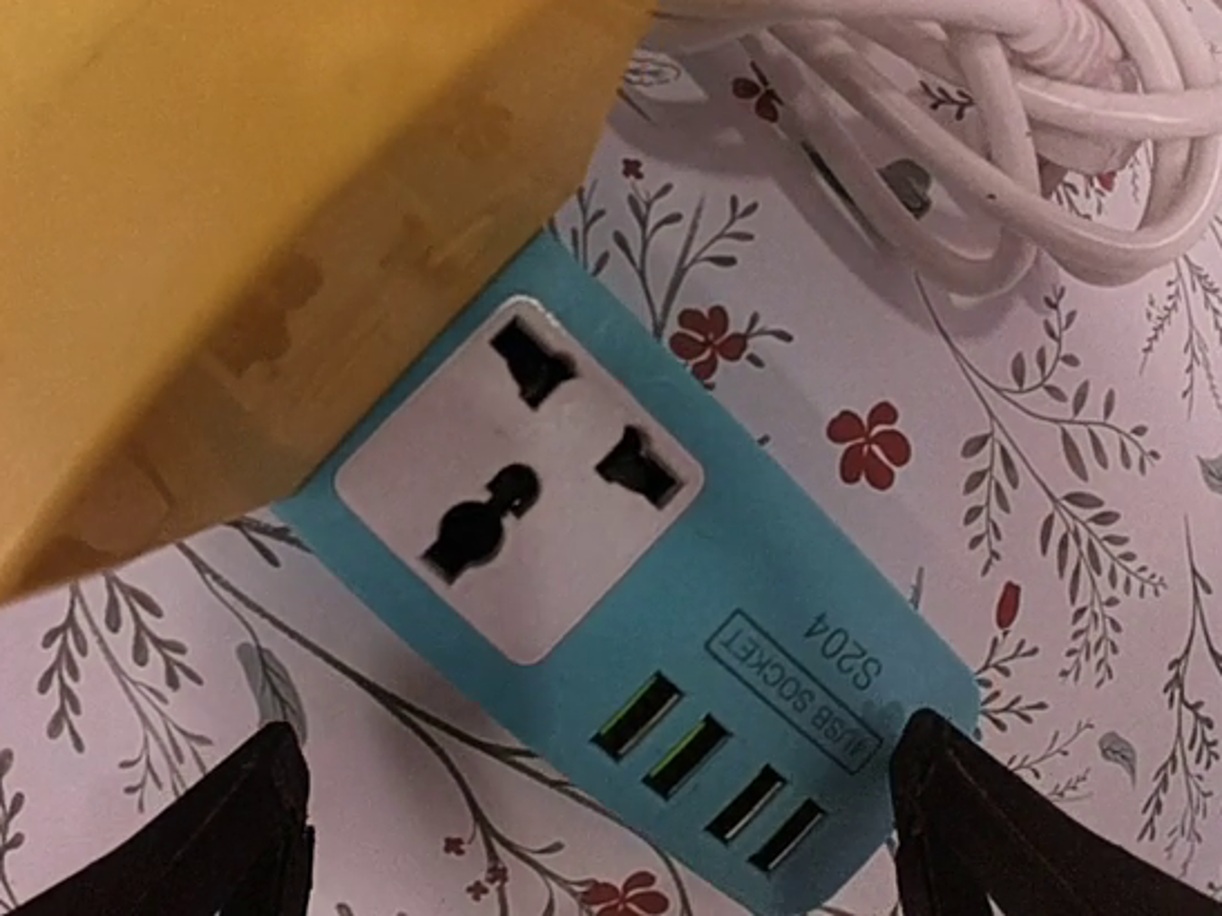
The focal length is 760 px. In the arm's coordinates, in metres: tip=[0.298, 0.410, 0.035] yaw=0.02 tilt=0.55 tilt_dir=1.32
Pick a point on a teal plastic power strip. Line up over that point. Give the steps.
Teal plastic power strip: pixel (729, 702)
Where the gripper would land: (599, 768)
Gap right in the image ≈ 0.016 m
Gap up in the image ≈ 0.010 m
Image right, in the arm's axes = (cos(yaw), sin(yaw)) = (cos(0.02), sin(0.02)) = (1.000, 0.020)
Image up, in the arm's axes = (-sin(yaw), cos(yaw)) = (-0.020, 1.000)
Move = gap right × image right + gap up × image up = 0.016 × (1.000, 0.020) + 0.010 × (-0.020, 1.000) = (0.016, 0.010) m
Target = tip + move = (0.298, 0.410) + (0.016, 0.010) = (0.314, 0.420) m
Length of the move = √(0.016² + 0.010²) = 0.019 m
Already lined up (within 0.02 m)? 0.019 < 0.02, so yes
